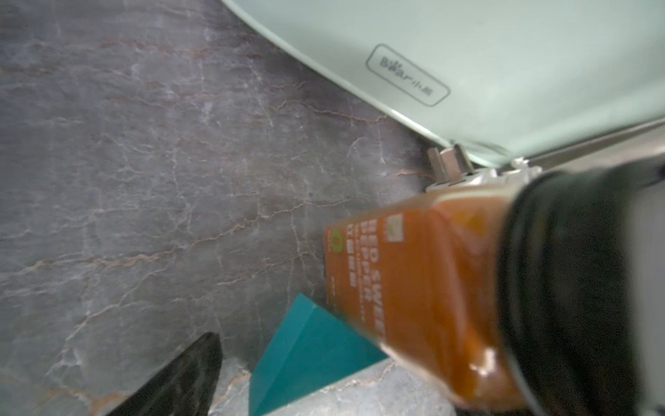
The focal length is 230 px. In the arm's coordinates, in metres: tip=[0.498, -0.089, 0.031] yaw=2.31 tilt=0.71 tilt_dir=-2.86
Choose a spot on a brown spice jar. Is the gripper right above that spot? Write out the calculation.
Brown spice jar: at (414, 288)
Spot straight below the gripper: (330, 342)
Gap right in the image ≈ 0.002 m
Gap up in the image ≈ 0.026 m
Image right, in the arm's axes = (cos(yaw), sin(yaw)) = (cos(2.31), sin(2.31)) = (-0.674, 0.739)
Image up, in the arm's axes = (-sin(yaw), cos(yaw)) = (-0.739, -0.674)
Move = gap right * image right + gap up * image up = 0.002 * (-0.674, 0.739) + 0.026 * (-0.739, -0.674) = (-0.021, -0.016) m
Goal = tip + move = (0.498, -0.089) + (-0.021, -0.016) = (0.477, -0.105) m
Length of the move = sqrt((-0.021)^2 + (-0.016)^2) = 0.026 m
Lined up (within 0.02 m)? 0.026 >= 0.02, so no
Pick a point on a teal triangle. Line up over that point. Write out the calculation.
Teal triangle: at (309, 356)
Spot straight below the gripper: (330, 342)
Gap right in the image ≈ -0.010 m
Gap up in the image ≈ -0.002 m
Image right, in the arm's axes = (cos(yaw), sin(yaw)) = (cos(2.31), sin(2.31)) = (-0.674, 0.739)
Image up, in the arm's axes = (-sin(yaw), cos(yaw)) = (-0.739, -0.674)
Move = gap right * image right + gap up * image up = -0.010 * (-0.674, 0.739) + (-0.002) * (-0.739, -0.674) = (0.008, -0.006) m
Goal = tip + move = (0.498, -0.089) + (0.008, -0.006) = (0.506, -0.095) m
Length of the move = sqrt(0.008^2 + (-0.006)^2) = 0.010 m
Lined up to begin with (within 0.02 m)? 0.010 < 0.02, so yes
